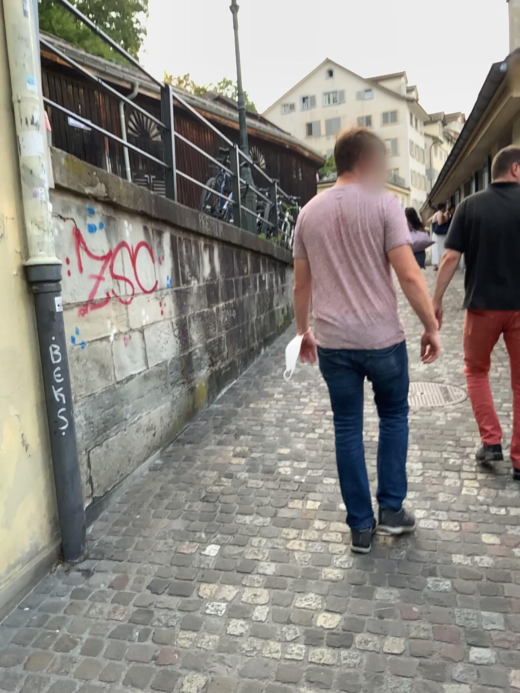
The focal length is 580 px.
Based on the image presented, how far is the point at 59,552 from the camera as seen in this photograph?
107 inches

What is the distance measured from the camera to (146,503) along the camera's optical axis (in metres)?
3.21

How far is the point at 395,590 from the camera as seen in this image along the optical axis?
2363mm

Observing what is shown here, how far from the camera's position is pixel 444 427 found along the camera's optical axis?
13.4 ft

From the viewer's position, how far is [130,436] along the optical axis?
11.5 feet

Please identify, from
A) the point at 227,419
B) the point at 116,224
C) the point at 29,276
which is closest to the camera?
the point at 29,276

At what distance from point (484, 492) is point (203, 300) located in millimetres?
2721

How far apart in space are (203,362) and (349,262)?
2.59 meters

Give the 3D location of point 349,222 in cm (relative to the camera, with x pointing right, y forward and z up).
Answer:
(37, 243, 51)

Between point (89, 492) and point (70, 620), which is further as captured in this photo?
point (89, 492)

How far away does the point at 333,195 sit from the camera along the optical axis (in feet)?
8.16

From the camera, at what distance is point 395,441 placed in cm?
261

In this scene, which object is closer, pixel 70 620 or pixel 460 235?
pixel 70 620

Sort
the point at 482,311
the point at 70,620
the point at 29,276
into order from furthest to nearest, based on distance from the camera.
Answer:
the point at 482,311
the point at 29,276
the point at 70,620

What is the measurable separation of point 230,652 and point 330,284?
4.87 feet

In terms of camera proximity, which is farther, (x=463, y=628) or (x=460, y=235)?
(x=460, y=235)

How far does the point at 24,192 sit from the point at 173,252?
1.86m

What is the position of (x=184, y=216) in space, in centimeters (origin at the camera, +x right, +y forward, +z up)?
(-58, 438, 96)

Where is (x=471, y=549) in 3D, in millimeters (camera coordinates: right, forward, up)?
(946, 2617, -924)

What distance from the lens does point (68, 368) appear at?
2627 mm

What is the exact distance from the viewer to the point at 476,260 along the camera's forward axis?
3.11 metres

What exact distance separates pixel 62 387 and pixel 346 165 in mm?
1584

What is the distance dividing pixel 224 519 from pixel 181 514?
245 mm
